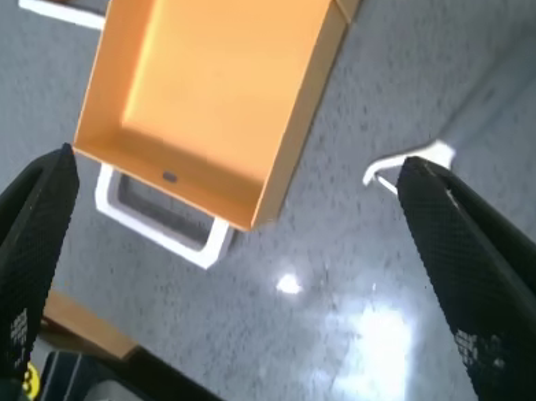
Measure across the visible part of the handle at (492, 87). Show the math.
True span: about 2.7 cm
Endpoints: (481, 77), (510, 104)
Span in the image = sqrt((510 - 481)^2 + (104 - 77)^2) = 40 px
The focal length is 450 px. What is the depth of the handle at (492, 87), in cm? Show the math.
Depth = focal length * true span / span in the image = 450 * 2.7 / 40 = 30.4 cm
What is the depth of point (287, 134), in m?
0.337
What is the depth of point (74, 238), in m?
0.505
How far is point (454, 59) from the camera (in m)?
0.323
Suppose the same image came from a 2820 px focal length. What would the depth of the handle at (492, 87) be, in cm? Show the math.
Depth = focal length * true span / span in the image = 2820 * 2.7 / 40 = 190.4 cm
